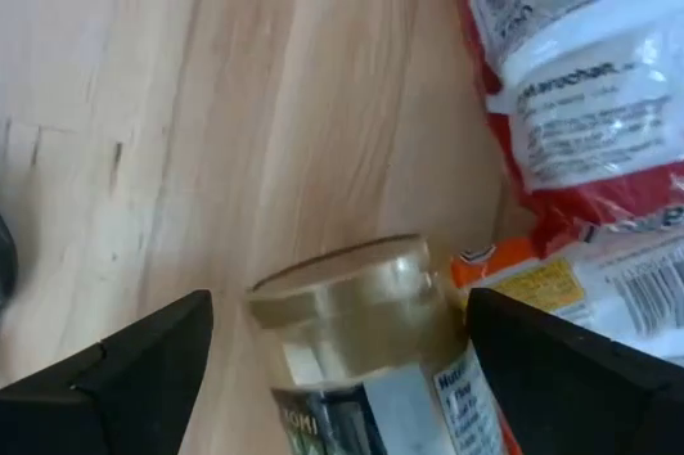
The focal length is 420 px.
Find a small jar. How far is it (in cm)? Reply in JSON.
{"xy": [381, 392], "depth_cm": 9.2}
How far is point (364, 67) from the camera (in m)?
0.149
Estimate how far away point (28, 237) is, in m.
0.139
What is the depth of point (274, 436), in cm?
14.8
